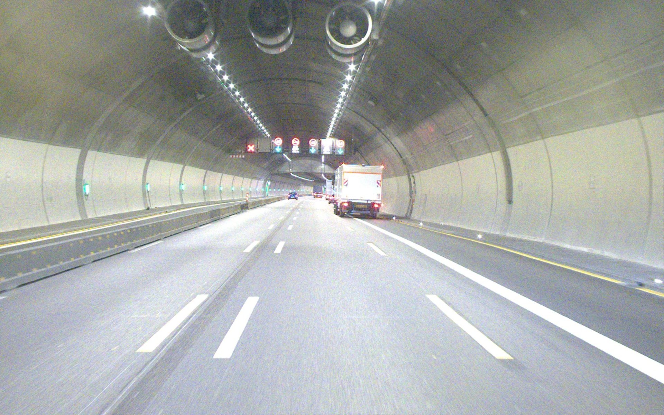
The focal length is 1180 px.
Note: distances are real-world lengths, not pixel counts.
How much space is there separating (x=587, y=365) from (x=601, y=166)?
63.7ft

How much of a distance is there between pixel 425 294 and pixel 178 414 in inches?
375

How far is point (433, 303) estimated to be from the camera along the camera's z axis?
15.9 metres

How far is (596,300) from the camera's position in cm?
1660

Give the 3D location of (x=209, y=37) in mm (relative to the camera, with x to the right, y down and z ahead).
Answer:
(-3742, -5110, 36766)

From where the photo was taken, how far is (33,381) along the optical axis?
30.7 feet

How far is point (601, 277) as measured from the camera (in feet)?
68.2

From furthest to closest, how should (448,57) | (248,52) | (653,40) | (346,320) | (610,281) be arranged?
(248,52) → (448,57) → (653,40) → (610,281) → (346,320)

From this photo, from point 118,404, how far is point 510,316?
7082mm

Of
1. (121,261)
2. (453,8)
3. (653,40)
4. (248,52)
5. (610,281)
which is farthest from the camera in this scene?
(248,52)

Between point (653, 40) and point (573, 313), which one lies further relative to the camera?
point (653, 40)

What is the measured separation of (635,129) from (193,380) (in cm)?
1804

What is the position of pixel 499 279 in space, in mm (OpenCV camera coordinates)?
(2899, 1290, 20272)

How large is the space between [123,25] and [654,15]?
21.6 m

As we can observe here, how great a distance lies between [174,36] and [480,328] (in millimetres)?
33317

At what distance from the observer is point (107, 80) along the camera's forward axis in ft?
146

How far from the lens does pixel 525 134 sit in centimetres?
3785

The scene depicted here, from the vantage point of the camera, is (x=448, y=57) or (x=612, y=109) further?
(x=448, y=57)

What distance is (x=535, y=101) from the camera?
33.9 m

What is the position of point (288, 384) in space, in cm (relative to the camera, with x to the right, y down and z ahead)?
(-32, 140, 923)

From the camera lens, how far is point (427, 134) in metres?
64.2

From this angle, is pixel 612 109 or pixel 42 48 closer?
pixel 612 109

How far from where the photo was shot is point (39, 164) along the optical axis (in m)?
41.5
